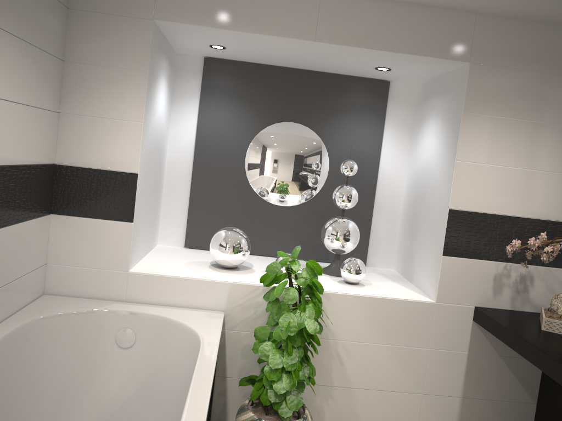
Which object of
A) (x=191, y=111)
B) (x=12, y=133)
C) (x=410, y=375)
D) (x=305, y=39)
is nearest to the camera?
(x=12, y=133)

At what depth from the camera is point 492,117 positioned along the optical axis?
9.17ft

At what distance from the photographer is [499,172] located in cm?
282

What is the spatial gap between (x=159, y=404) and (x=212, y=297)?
61 centimetres

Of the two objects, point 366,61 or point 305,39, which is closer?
point 305,39

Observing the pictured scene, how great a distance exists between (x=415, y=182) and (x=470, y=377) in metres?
1.30

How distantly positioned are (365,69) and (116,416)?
2.58m

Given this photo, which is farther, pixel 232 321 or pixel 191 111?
pixel 191 111

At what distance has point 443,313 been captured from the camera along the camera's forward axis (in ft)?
9.41

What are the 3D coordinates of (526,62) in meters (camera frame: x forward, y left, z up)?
(2.79, -1.41, 0.76)

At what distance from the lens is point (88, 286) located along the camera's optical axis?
8.95 feet

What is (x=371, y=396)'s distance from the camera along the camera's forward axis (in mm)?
2880

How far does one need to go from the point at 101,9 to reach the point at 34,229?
123 cm

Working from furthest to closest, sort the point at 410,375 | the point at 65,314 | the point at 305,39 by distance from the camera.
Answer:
1. the point at 410,375
2. the point at 305,39
3. the point at 65,314

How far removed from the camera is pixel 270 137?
352 cm

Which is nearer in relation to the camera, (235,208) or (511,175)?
(511,175)

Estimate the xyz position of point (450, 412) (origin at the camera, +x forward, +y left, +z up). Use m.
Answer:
(2.92, -1.02, -1.31)

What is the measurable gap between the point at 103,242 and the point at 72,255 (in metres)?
0.18

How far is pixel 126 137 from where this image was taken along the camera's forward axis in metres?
2.68

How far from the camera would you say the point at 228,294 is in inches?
109

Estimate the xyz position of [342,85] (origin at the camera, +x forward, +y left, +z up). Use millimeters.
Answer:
(3548, -446, 798)

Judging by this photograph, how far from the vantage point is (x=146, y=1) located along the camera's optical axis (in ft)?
8.64

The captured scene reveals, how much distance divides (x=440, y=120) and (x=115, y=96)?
197 centimetres
